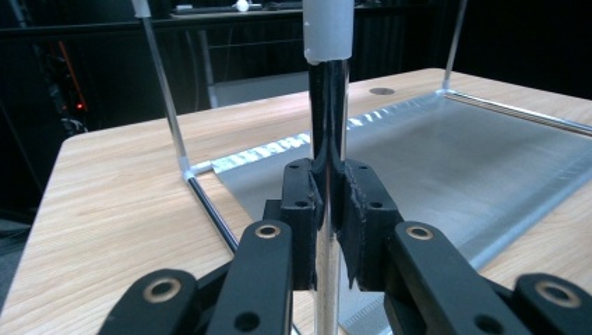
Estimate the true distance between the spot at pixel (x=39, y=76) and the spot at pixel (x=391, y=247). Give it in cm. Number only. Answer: 152.3
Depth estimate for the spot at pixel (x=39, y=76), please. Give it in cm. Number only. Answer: 115.3
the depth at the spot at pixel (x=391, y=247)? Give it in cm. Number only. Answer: 7.4
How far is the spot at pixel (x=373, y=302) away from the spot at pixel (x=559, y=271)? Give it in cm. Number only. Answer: 14.1
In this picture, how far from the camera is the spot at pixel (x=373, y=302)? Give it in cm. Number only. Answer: 20.1
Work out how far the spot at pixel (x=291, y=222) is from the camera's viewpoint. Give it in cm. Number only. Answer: 8.0
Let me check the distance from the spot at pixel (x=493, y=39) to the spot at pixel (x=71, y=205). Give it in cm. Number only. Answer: 141.1
